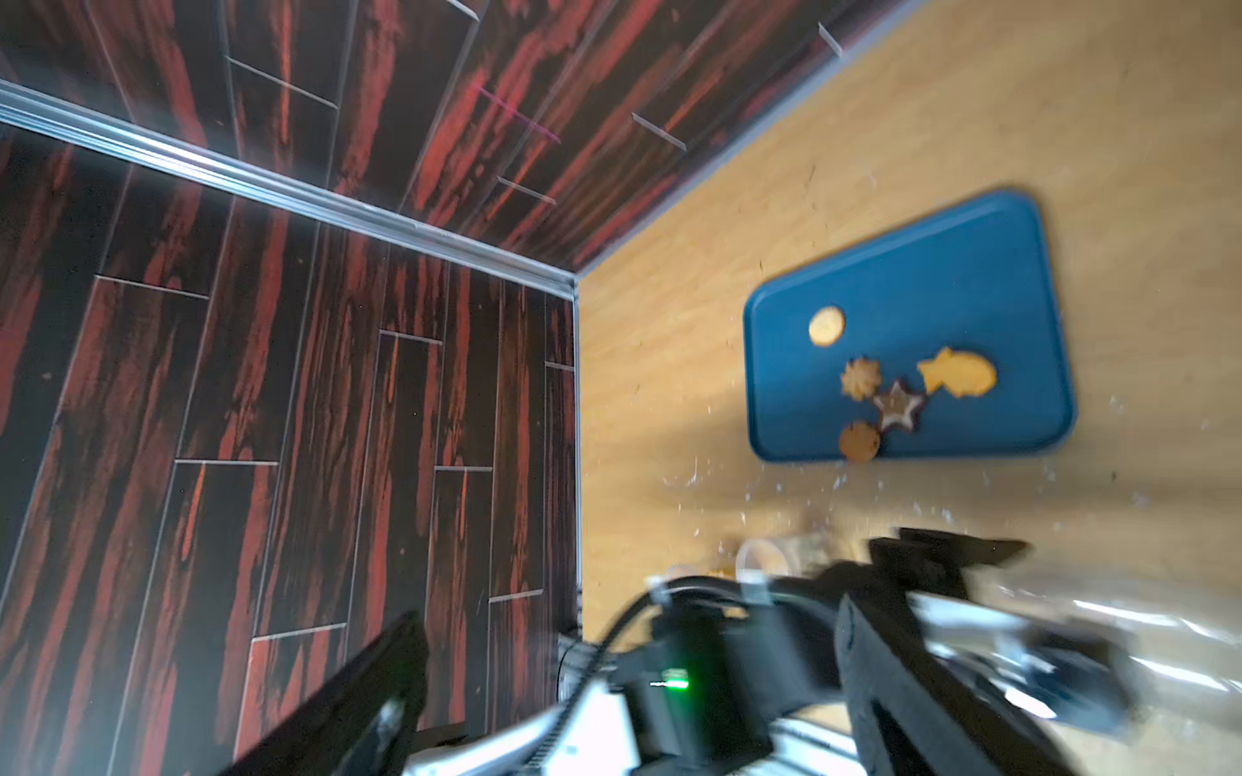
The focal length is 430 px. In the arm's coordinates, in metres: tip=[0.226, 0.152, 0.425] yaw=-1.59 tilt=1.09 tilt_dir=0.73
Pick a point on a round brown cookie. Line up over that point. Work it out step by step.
Round brown cookie: at (858, 441)
Going straight down, the gripper lands at: (1048, 541)
Gap right in the image: about -0.132 m
Gap up in the image: about 0.084 m
Image right, in the arm's axes = (cos(yaw), sin(yaw)) = (cos(-1.59), sin(-1.59)) = (-0.019, -1.000)
Image up, in the arm's axes = (-sin(yaw), cos(yaw)) = (1.000, -0.019)
Move = gap right * image right + gap up * image up = -0.132 * (-0.019, -1.000) + 0.084 * (1.000, -0.019) = (0.087, 0.130) m
Target = tip + move = (0.226, 0.152) + (0.087, 0.130) = (0.313, 0.282) m
Distance to move = sqrt(0.087^2 + 0.130^2) = 0.156 m
Lined up already (within 0.02 m)? 0.156 >= 0.02, so no
